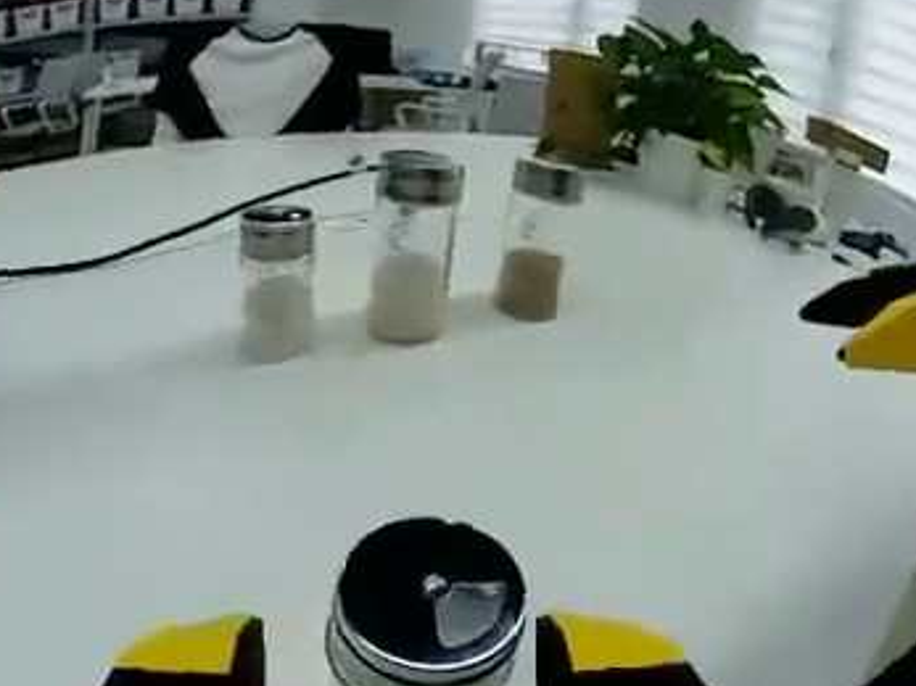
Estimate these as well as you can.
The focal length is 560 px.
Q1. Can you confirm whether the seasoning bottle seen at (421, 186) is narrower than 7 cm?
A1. yes

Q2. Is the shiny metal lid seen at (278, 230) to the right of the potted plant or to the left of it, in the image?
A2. left

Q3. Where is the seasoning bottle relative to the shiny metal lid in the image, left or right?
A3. right

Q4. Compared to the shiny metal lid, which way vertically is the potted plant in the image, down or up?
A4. up

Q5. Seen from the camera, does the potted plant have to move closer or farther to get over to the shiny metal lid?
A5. closer

